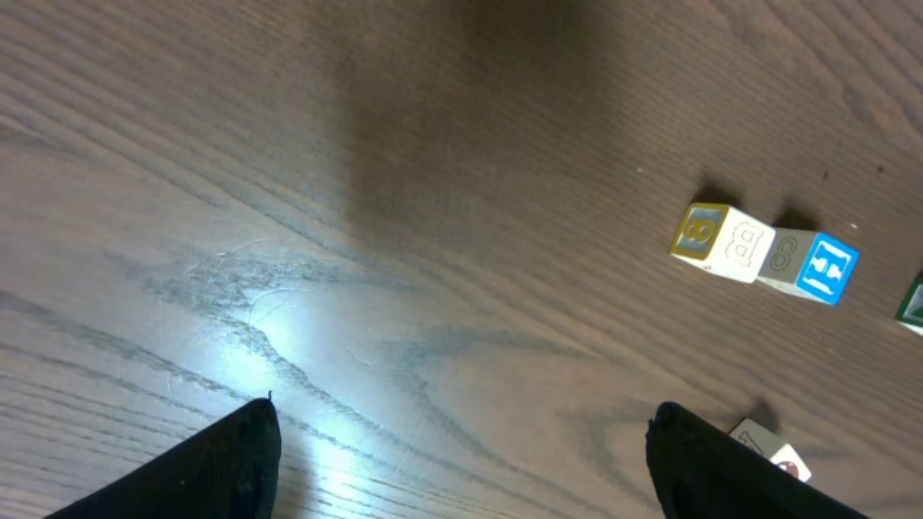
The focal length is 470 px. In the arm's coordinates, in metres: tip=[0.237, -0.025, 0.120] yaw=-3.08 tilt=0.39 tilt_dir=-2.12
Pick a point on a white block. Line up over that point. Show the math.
White block: at (723, 240)
Where the gripper would land: (398, 294)
Offset right in the image ≈ 0.151 m
Offset up in the image ≈ 0.028 m
Image right, in the arm's axes = (cos(yaw), sin(yaw)) = (cos(-3.08), sin(-3.08)) = (-0.998, -0.062)
Image up, in the arm's axes = (-sin(yaw), cos(yaw)) = (0.062, -0.998)
Move = offset right × image right + offset up × image up = 0.151 × (-0.998, -0.062) + 0.028 × (0.062, -0.998) = (-0.149, -0.037) m
Goal = tip + move = (0.237, -0.025) + (-0.149, -0.037) = (0.088, -0.062) m
Length of the move = √((-0.149)² + (-0.037)²) = 0.154 m
Lined up before moving (within 0.02 m)? 0.154 ≥ 0.02, so no
